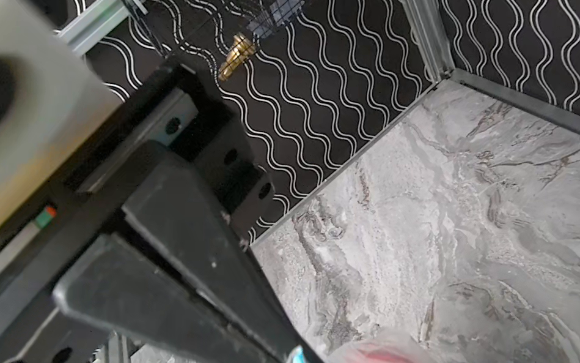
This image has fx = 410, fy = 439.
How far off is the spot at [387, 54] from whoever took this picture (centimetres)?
71.5cm
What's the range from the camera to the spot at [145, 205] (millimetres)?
109mm
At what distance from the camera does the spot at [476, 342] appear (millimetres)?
425mm
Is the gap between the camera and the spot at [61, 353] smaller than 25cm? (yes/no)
yes
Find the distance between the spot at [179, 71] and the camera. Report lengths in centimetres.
13.1cm
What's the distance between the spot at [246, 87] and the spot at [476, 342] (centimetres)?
45.1cm
